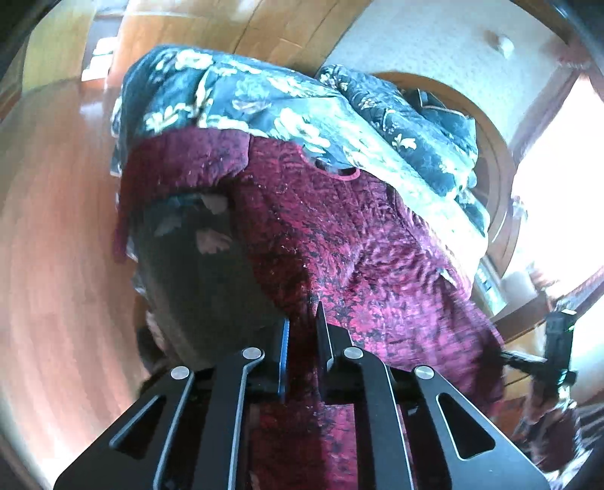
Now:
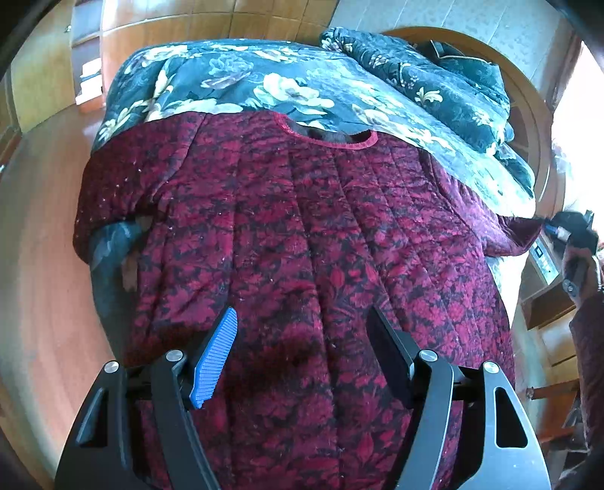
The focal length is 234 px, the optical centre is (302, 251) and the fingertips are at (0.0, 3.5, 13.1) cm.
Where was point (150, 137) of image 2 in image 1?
[216, 140]
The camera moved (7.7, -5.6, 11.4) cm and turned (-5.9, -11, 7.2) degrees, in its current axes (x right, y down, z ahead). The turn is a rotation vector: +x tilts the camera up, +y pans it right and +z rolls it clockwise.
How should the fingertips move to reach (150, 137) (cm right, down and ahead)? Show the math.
In image 1: (216, 140)
Lens distortion: too large to triangulate
Depth by eye ≈ 20.6 cm
Right of the camera ≈ -17.9 cm
Down from the camera ≈ -13.5 cm
Offset = (right, down, depth) − fingertips = (-17.9, -13.5, 20.6) − (0.0, 3.5, 13.1) = (-17.9, -17.0, 7.5) cm
Between the fingers? no
